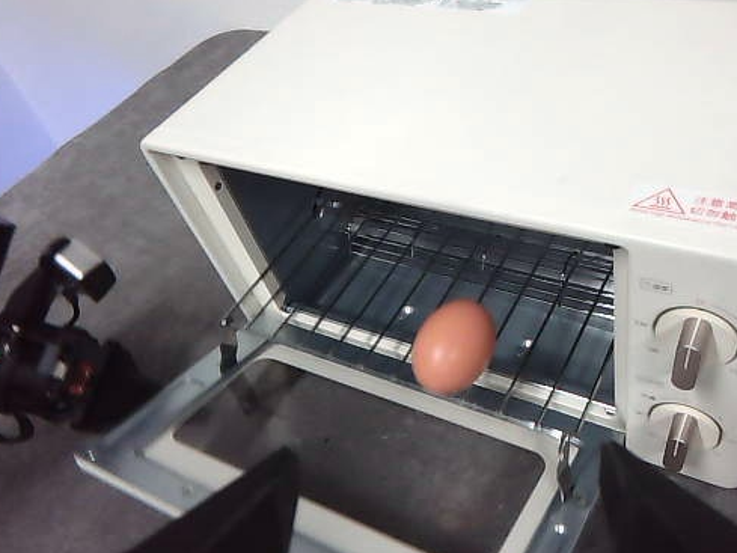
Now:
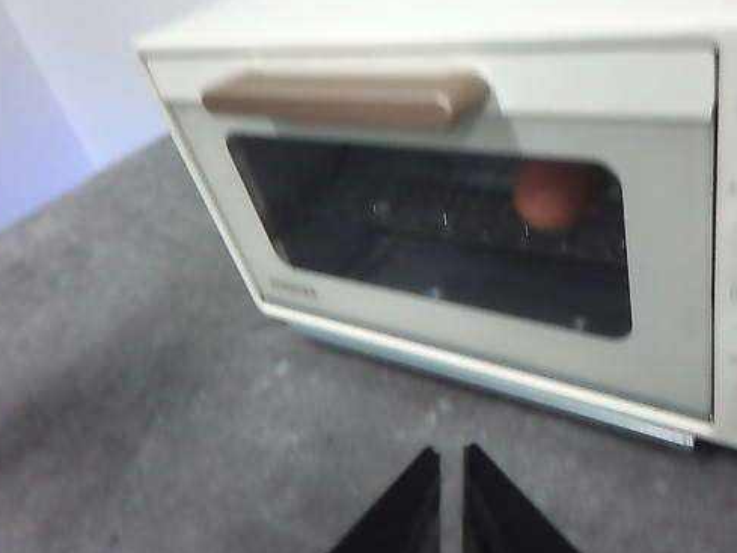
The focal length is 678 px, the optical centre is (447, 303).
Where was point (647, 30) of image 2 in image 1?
[578, 229]
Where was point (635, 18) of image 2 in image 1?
[570, 215]
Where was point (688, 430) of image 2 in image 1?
hidden
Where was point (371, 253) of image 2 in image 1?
[344, 267]
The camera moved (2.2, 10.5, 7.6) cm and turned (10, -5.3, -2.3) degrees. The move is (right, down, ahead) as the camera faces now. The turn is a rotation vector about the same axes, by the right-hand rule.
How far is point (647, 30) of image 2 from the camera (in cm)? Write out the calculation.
Match in image 1: (578, 229)
Lens distortion: small
With the camera's turn undone = (578, 229) rotated by (-10, 5.3, 2.3) degrees = (645, 354)
Disparity in y = 354 - 30 = 324 px
Pixels from centre = 354 - 303 = 51 px
Depth = (focal length * move down - pixels from centre * move ahead) / disparity = (678 * 10.5 - 51 * 7.6) / 324 = (7119 - 387.6) / 324 = 6731.4 / 324 = 20.8 cm
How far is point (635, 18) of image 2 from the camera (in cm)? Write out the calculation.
Match in image 1: (570, 215)
Lens distortion: small
With the camera's turn undone = (570, 215) rotated by (-10, 5.3, 2.3) degrees = (636, 340)
Disparity in y = 340 - 18 = 322 px
Pixels from centre = 340 - 303 = 37 px
Depth = (focal length * move down - pixels from centre * move ahead) / disparity = (678 * 10.5 - 37 * 7.6) / 322 = (7119 - 281.2) / 322 = 6837.8 / 322 = 21.2 cm
